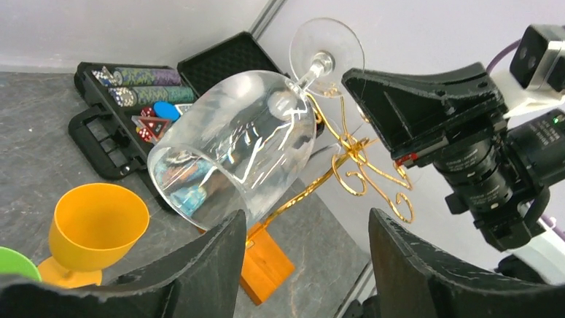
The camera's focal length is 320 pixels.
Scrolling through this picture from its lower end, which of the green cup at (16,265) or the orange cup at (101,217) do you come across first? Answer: the green cup
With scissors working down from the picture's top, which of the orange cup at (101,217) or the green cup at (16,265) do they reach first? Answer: the orange cup
